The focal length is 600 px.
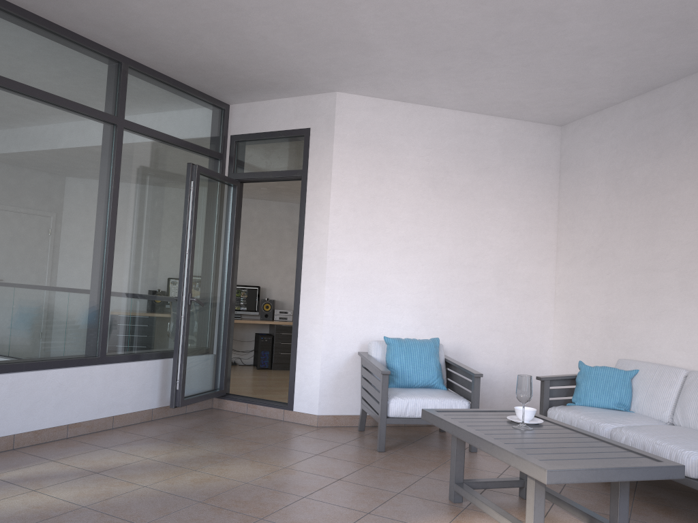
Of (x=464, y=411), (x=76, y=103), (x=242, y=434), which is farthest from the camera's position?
(x=242, y=434)

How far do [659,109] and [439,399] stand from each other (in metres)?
2.84

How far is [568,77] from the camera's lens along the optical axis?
4646 mm

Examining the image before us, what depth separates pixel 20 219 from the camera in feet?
13.2

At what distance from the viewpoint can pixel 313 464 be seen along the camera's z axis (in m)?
4.01

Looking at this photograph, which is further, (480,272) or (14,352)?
(480,272)

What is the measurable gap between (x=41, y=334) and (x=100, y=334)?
1.58ft

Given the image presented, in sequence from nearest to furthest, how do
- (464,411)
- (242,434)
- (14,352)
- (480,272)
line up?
1. (464,411)
2. (14,352)
3. (242,434)
4. (480,272)

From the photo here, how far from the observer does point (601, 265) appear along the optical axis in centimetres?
524

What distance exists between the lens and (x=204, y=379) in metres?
5.33

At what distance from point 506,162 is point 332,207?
5.84 feet

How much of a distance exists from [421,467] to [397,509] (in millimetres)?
861

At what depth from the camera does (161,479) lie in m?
3.54

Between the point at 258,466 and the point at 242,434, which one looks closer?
the point at 258,466

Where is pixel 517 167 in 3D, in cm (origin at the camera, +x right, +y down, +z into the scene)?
(160, -90, 577)

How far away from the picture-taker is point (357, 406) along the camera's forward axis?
5237 millimetres

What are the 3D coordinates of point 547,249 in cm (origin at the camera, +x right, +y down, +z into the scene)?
(191, -12, 584)

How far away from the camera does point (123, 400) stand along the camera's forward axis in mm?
4746

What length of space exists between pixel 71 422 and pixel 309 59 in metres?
3.19

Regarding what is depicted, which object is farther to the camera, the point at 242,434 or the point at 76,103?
the point at 242,434

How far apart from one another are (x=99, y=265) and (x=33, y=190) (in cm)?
75

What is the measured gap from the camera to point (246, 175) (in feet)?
18.7

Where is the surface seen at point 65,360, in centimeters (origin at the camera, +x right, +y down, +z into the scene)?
(-203, 71, 433)
